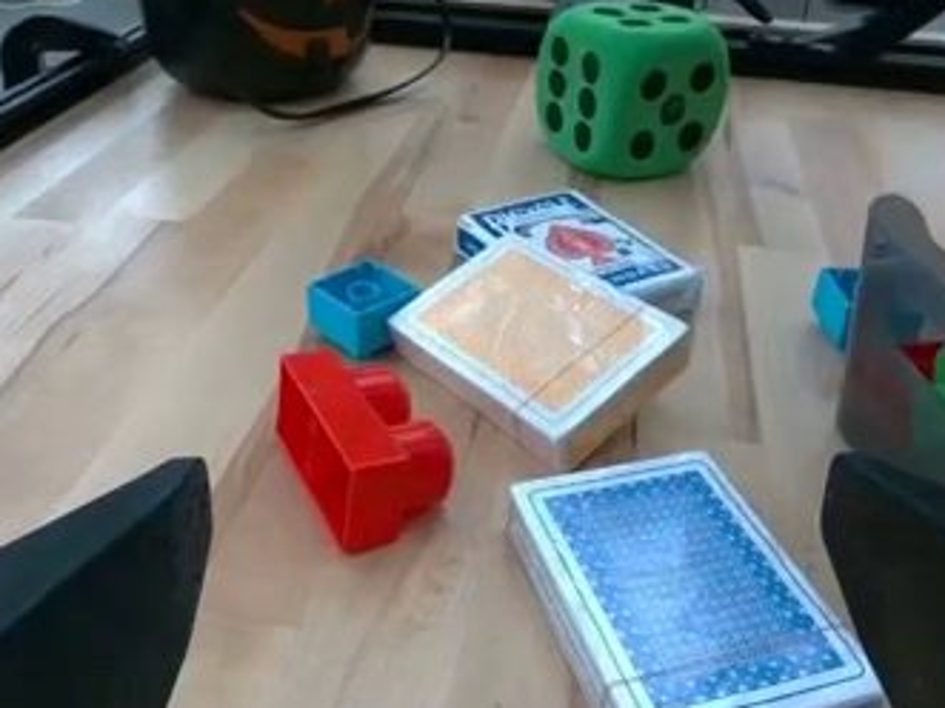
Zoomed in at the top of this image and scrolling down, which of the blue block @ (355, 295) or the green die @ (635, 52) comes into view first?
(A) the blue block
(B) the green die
B
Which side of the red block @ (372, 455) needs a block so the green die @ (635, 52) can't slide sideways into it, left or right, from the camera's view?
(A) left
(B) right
B
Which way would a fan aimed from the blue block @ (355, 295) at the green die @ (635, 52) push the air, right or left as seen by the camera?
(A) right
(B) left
A
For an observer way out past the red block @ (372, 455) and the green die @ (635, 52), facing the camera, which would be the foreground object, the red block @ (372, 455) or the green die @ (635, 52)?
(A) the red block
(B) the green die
B
